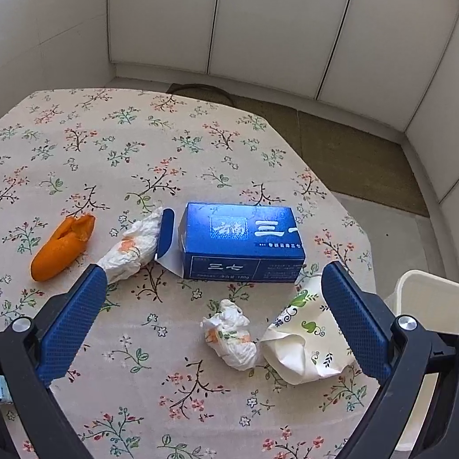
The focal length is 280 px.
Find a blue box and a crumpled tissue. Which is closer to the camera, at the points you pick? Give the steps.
Blue box: at (242, 249), depth ≈ 22.5 cm
Crumpled tissue: at (230, 332), depth ≈ 18.9 cm
Depths: 18.9 < 22.5
Closer: crumpled tissue
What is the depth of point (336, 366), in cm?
17.2
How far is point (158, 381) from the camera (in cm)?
17.6
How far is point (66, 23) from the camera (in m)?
0.609
